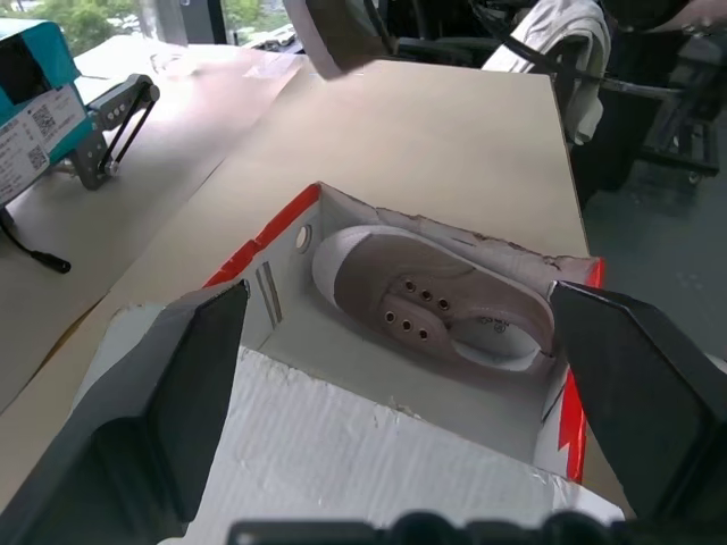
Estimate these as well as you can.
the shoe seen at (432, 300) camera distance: 0.284 m
